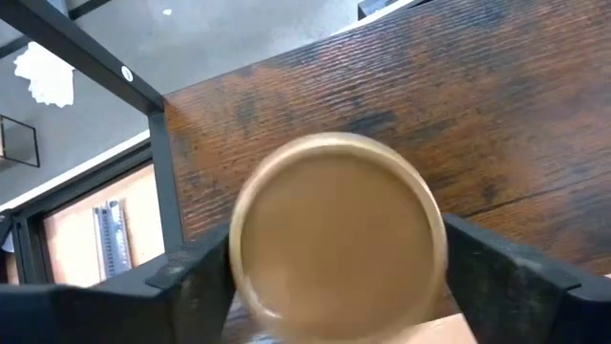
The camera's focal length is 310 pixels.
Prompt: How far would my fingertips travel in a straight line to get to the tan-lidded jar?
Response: 0.9 inches.

